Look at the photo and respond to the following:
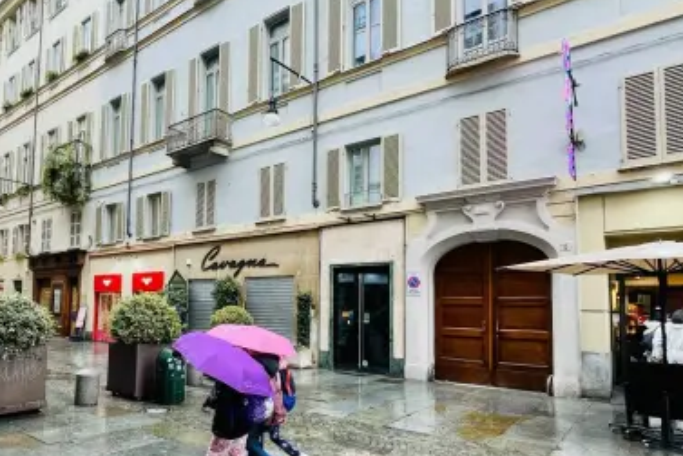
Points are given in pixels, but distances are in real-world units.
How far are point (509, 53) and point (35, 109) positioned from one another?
24511 millimetres

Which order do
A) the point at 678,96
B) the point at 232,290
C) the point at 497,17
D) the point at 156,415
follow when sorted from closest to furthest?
the point at 156,415, the point at 678,96, the point at 497,17, the point at 232,290

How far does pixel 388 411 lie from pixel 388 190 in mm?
6267

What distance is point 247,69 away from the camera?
674 inches

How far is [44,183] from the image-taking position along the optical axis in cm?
2283

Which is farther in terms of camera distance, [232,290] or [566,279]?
[232,290]

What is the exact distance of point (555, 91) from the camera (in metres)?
11.8

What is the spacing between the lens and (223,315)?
10667 millimetres

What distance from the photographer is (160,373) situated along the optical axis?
8.40m

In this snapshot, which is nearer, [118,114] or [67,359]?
[67,359]

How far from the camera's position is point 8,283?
2590cm

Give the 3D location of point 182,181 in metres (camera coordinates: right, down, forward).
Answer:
(-5.91, -1.69, 18.59)

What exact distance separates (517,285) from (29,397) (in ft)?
32.5

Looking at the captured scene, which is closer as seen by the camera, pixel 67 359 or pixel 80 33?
pixel 67 359

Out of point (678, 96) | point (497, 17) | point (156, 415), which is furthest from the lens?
point (497, 17)

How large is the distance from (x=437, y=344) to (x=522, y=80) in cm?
609

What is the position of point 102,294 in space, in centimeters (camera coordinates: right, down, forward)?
(-1040, 284, 2101)

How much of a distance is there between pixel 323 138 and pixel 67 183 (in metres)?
13.9

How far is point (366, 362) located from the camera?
43.7ft

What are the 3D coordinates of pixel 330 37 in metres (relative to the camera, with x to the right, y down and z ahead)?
(-0.44, -5.28, 15.23)

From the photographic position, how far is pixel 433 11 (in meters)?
13.4

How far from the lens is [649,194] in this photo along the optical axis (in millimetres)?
10606

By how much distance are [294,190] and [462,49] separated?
5.63 meters
